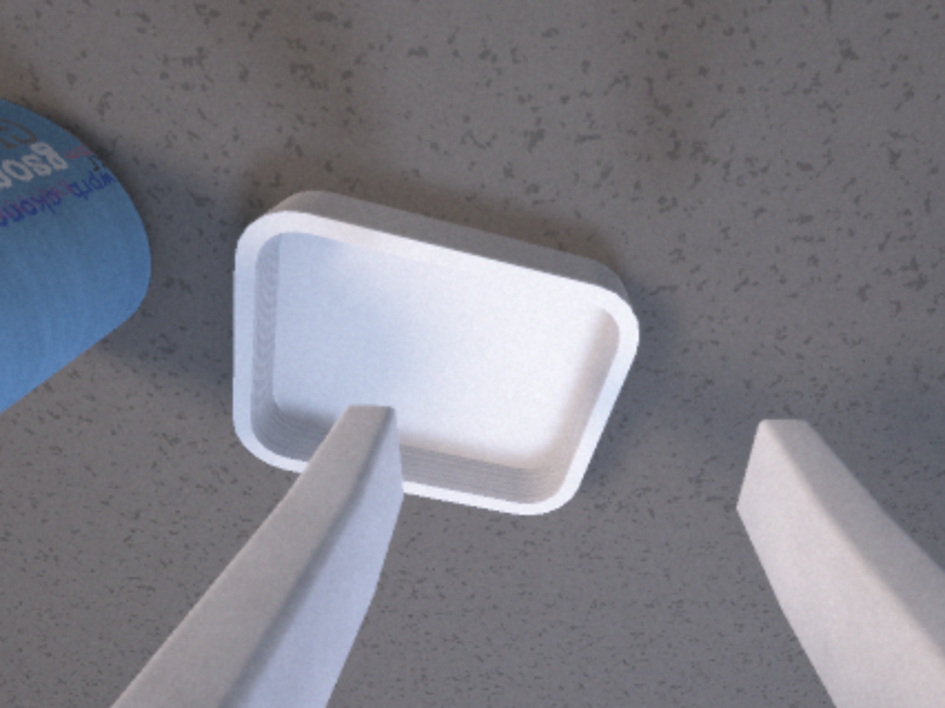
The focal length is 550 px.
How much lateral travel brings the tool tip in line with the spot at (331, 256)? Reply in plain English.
It comes to 7.0 centimetres to the left.
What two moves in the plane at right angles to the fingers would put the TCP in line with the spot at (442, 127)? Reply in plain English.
Translate 3.4 centimetres to the left and 5.4 centimetres up.
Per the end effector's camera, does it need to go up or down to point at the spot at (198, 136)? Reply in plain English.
Needs to go up.
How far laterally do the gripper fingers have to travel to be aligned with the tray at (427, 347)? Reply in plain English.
For the tray at (427, 347): 4.4 centimetres to the left.
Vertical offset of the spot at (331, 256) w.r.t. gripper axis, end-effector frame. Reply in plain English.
Looks like 1.7 centimetres up.
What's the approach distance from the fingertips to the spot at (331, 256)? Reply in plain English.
Approximately 7.4 centimetres.
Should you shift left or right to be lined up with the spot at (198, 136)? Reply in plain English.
That's left.
